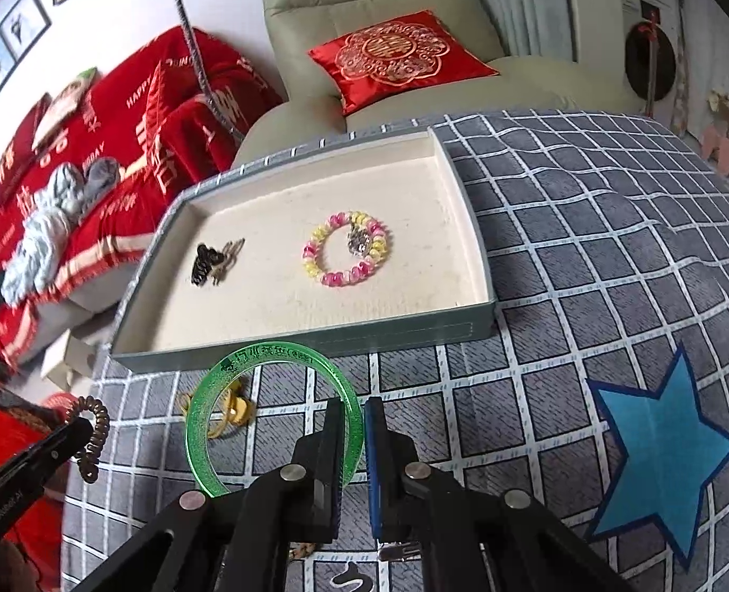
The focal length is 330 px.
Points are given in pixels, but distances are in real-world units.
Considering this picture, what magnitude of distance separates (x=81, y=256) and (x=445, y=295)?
1.269m

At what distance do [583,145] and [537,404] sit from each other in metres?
0.294

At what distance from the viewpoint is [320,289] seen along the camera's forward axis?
0.228 metres

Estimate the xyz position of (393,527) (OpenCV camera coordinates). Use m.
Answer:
(0.007, 0.049, 0.057)

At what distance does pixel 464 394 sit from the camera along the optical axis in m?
0.161

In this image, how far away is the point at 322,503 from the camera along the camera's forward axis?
2.43 inches

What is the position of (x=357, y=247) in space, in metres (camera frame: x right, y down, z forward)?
(-0.005, -0.036, 0.238)

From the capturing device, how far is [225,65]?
1027mm

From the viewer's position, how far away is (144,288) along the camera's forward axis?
26.5 cm

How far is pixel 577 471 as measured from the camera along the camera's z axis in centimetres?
11.9

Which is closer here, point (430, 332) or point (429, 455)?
point (429, 455)

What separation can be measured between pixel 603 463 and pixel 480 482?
2.67 inches

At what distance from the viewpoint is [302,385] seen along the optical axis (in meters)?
0.189

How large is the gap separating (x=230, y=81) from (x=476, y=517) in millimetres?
1361

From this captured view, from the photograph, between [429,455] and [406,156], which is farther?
[406,156]

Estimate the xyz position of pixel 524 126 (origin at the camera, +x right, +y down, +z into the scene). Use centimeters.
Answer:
(18.3, -19.8, 30.7)

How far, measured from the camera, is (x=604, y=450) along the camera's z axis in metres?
0.119

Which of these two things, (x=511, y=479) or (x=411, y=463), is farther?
(x=511, y=479)

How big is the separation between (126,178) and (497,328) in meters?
1.468

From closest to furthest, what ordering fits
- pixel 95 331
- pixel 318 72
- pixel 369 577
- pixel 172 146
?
pixel 369 577, pixel 172 146, pixel 318 72, pixel 95 331

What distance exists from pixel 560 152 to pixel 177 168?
85.7 centimetres

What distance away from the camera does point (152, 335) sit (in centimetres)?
25.6

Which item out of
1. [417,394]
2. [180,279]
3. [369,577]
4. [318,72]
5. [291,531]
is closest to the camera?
[291,531]
